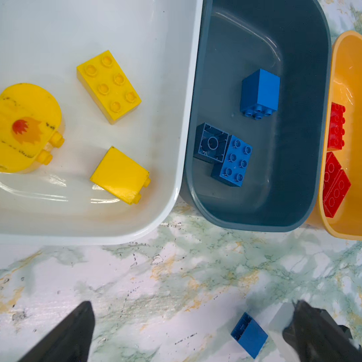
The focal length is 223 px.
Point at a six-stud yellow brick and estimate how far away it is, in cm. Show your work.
Position in the image: (107, 86)
Endpoints: (92, 97), (125, 74)
Size in pixels = √((125 - 92)² + (97 - 74)²) = 40 px
Actual size ≈ 3.4 cm
Depth = focal length × actual size / size in pixels = 223 × 3.4 / 40 = 19.0 cm
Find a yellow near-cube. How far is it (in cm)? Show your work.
Position in the image: (119, 176)
Endpoints: (112, 193), (133, 160)
Size in pixels = √((133 - 112)² + (193 - 160)²) = 39 px
Actual size ≈ 3.2 cm
Depth = focal length × actual size / size in pixels = 223 × 3.2 / 39 = 18.3 cm
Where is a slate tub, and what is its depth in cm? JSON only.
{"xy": [304, 103], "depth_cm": 27.4}
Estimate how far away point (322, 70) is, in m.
0.258
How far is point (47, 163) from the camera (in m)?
0.174
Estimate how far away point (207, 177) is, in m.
0.260
